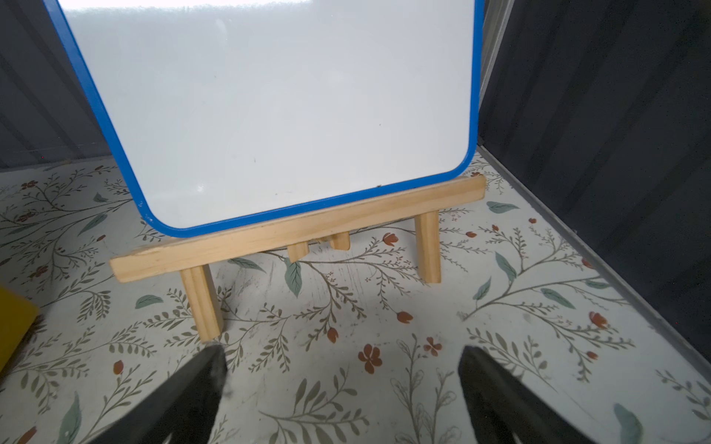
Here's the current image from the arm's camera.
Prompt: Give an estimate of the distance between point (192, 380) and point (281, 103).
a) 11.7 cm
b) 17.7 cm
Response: a

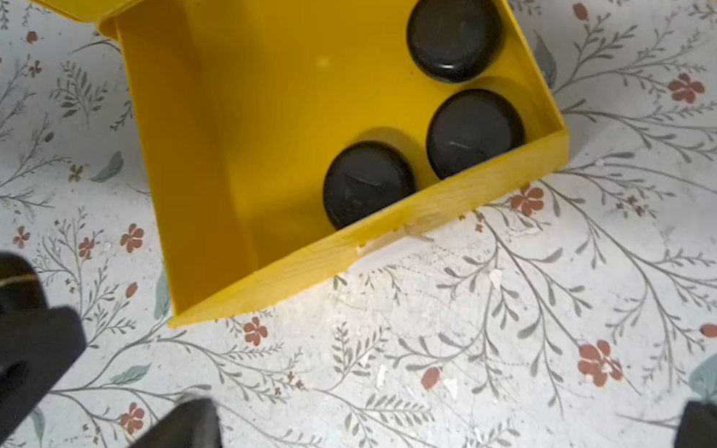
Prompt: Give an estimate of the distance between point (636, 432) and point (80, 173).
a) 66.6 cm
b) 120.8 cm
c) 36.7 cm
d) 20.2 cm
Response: c

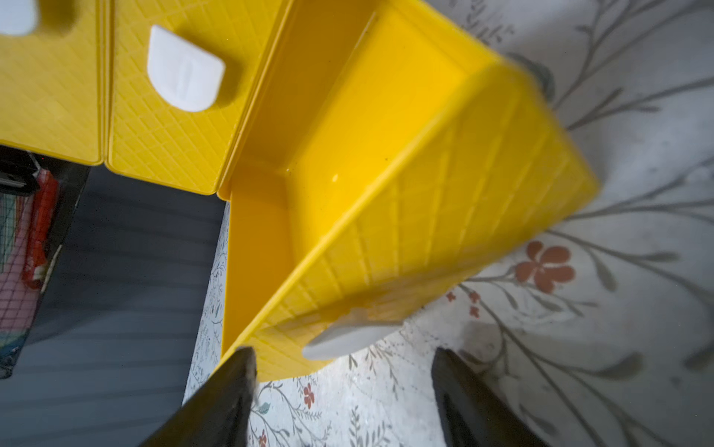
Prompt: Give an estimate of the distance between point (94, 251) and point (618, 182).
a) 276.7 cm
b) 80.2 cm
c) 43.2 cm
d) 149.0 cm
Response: b

